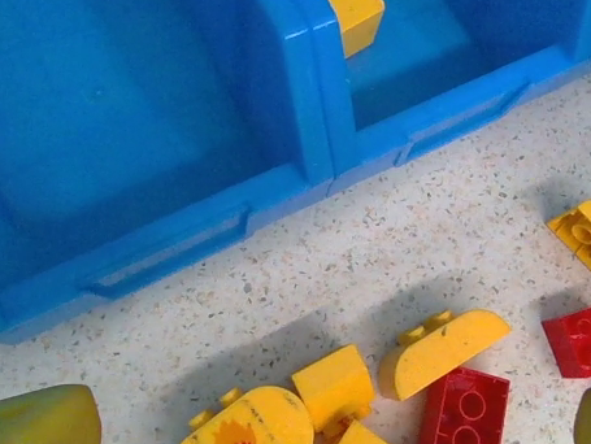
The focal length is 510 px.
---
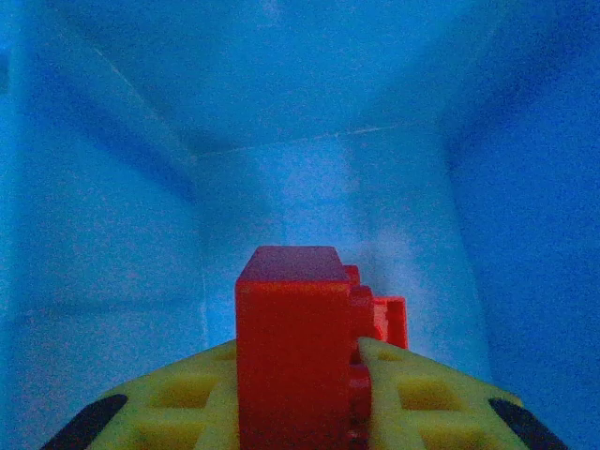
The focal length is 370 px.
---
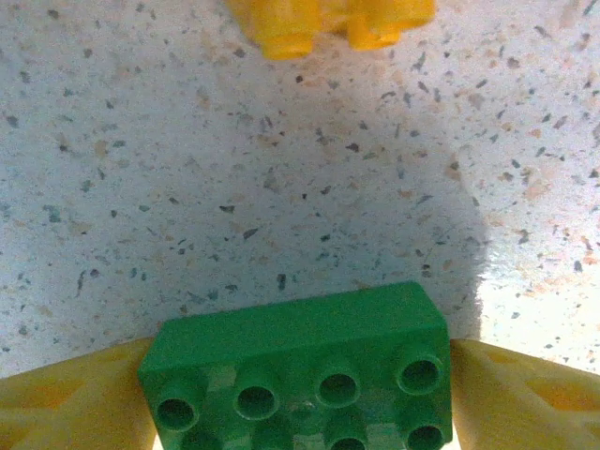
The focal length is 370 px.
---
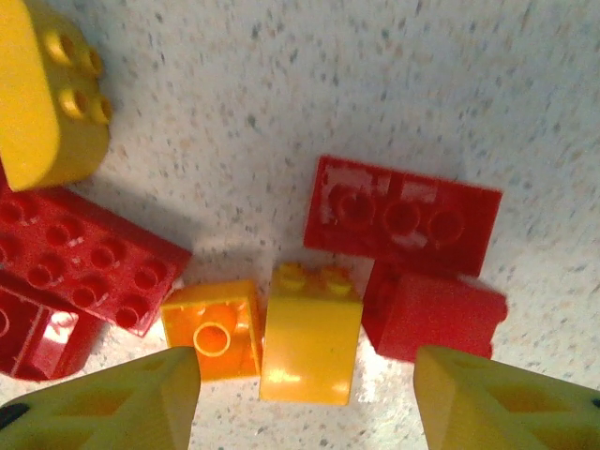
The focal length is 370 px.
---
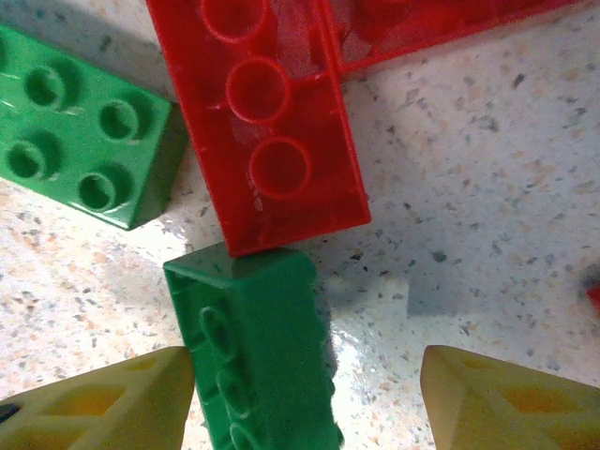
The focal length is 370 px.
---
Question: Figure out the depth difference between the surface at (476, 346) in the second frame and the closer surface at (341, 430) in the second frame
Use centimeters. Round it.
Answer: 10

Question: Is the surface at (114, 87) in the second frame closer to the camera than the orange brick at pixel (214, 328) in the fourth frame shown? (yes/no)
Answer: Yes

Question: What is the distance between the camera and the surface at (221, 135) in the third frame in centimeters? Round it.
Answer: 8

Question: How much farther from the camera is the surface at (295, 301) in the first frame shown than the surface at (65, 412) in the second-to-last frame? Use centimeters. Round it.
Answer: 20

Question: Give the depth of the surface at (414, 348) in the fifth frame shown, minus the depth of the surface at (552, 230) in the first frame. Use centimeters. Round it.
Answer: -17

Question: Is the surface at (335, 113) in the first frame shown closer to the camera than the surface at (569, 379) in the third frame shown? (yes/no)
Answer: No

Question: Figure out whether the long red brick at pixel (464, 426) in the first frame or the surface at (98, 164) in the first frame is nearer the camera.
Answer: long red brick at pixel (464, 426) in the first frame

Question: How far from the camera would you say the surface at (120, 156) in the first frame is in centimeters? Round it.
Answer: 27

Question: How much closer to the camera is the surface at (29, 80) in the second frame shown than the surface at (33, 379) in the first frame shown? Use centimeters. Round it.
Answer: 16

